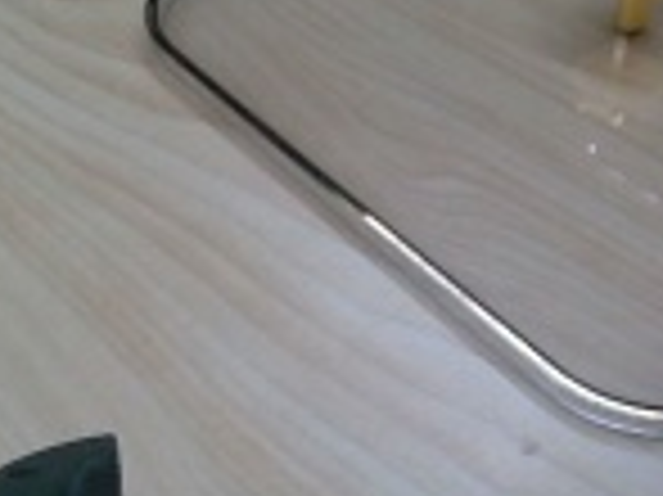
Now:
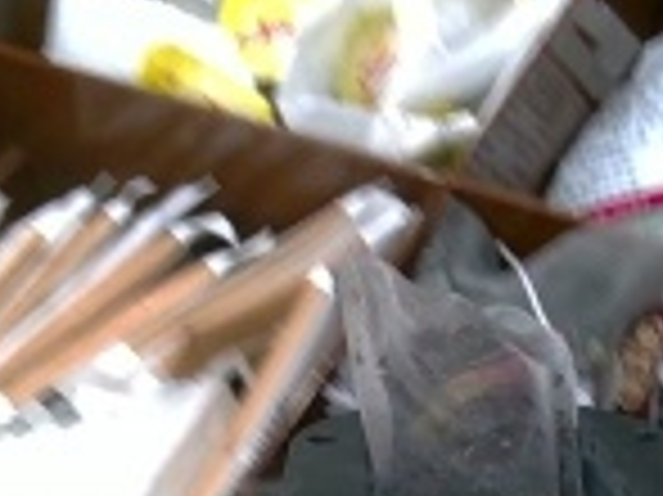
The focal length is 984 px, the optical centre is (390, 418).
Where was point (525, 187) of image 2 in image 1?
out of view
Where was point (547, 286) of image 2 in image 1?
out of view
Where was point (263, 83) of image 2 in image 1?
out of view
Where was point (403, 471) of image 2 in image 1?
out of view
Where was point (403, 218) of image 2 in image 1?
out of view
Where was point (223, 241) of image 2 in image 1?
out of view
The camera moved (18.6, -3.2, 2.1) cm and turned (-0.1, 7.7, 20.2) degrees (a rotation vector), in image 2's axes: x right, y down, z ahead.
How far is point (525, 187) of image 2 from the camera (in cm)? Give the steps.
Same point in image 1: out of view, so can't triangulate
Estimated depth ~ 20.4 cm
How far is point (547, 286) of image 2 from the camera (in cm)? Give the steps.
Same point in image 1: out of view, so can't triangulate
Estimated depth ~ 15.9 cm
